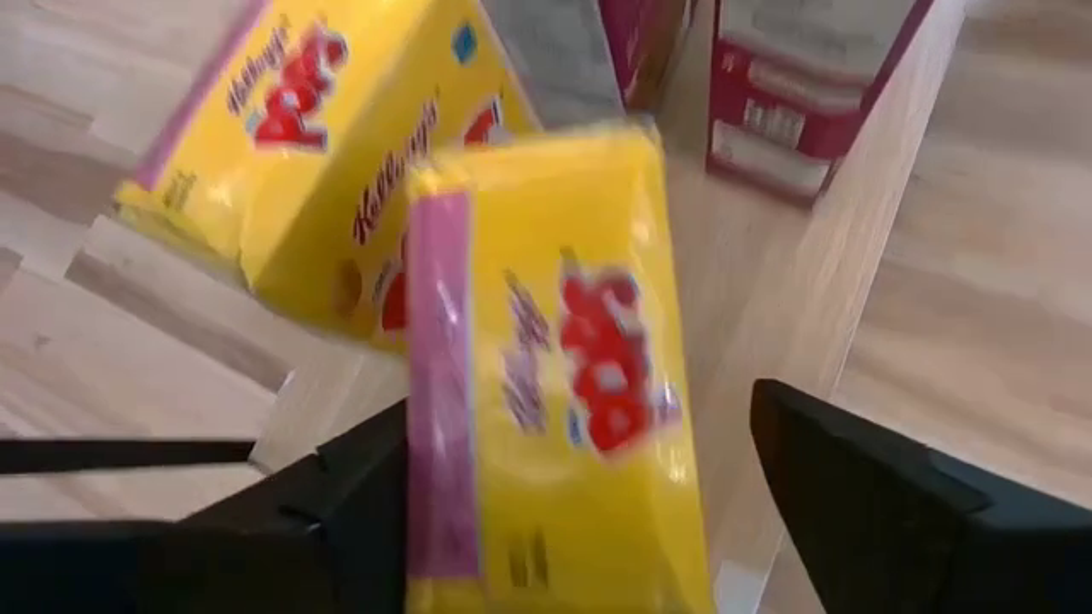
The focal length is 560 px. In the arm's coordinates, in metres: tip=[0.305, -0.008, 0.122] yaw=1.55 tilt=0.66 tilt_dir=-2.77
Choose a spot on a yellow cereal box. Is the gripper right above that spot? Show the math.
Yellow cereal box: pixel (555, 369)
Going straight down, the gripper lands at: (610, 402)
Gap right in the image ≈ 0.000 m
Gap up in the image ≈ 0.001 m
Image right, in the arm's axes = (cos(yaw), sin(yaw)) = (cos(1.55), sin(1.55)) = (0.021, 1.000)
Image up, in the arm's axes = (-sin(yaw), cos(yaw)) = (-1.000, 0.021)
Move = gap right · image right + gap up · image up = 0.000 · (0.021, 1.000) + 0.001 · (-1.000, 0.021) = (-0.001, 0.000) m
New position = tip + move = (0.305, -0.008) + (-0.001, 0.000) = (0.304, -0.008) m
Length of the move = √((-0.001)² + 0.000²) = 0.001 m
Lined up (within 0.02 m)? 0.001 < 0.02, so yes
